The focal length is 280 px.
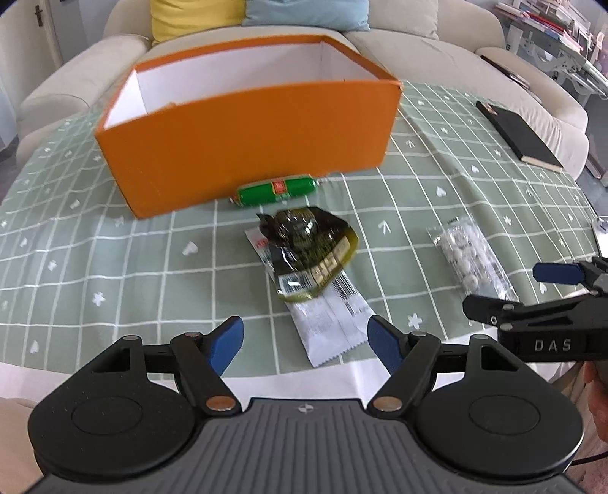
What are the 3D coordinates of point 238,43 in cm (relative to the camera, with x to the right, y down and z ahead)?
(-9.9, -30.9, 32.5)

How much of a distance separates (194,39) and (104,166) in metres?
0.693

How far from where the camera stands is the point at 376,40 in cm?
70.6

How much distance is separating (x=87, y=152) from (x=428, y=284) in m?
0.538

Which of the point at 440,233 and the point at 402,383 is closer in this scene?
the point at 402,383

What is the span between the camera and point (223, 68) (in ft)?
1.146

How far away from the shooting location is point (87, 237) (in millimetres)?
260

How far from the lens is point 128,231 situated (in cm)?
26.7

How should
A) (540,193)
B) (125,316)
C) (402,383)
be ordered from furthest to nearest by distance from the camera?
1. (540,193)
2. (125,316)
3. (402,383)

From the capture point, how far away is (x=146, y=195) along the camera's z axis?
252 mm

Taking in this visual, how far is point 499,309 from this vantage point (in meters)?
0.144

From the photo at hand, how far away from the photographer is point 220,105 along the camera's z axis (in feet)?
0.680

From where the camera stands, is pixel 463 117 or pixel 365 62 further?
pixel 463 117

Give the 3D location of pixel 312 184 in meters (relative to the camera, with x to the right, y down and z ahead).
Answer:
(0.007, -0.073, 0.289)

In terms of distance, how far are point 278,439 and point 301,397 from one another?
6.21 inches

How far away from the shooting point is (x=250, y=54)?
1.134 feet

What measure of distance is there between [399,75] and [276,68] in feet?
1.202

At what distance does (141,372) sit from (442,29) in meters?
1.527

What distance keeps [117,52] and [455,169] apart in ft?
3.539

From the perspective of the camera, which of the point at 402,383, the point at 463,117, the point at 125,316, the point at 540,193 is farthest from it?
the point at 463,117

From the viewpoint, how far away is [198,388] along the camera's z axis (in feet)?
0.215

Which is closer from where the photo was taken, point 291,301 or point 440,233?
point 291,301

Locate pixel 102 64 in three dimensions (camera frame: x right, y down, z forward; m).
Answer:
(-0.642, -0.600, 0.565)
